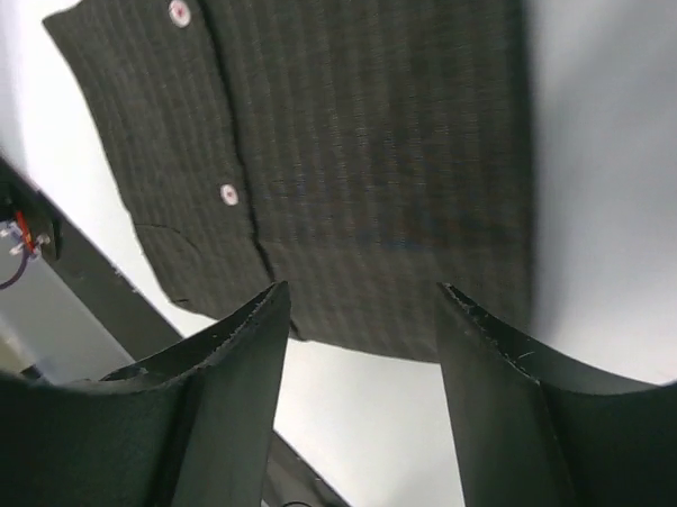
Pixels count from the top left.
Measuring the gap starting at the white button at (178, 9) and ending at the gripper, which direction would the ruler point, from the camera's view, left or right? Answer: right
Which side of the image, right or left, is nearer to the white button at (178, 9)? Answer: left
